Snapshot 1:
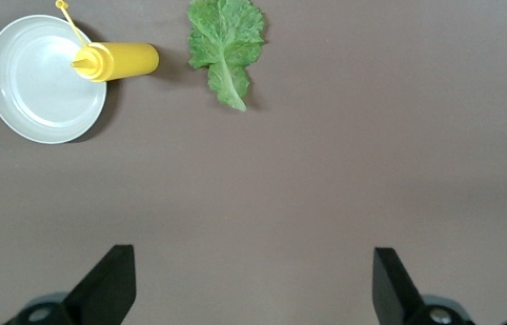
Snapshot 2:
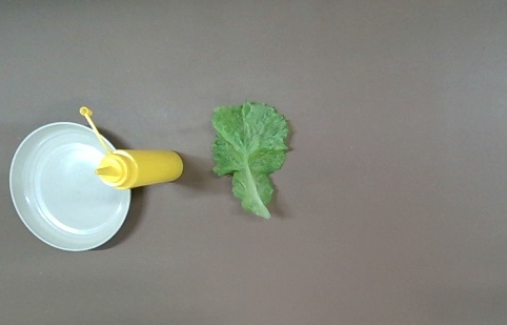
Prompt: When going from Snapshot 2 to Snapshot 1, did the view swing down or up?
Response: down

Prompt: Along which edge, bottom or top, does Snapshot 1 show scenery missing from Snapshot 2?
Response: bottom

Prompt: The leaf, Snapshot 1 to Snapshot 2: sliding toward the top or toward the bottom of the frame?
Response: toward the bottom

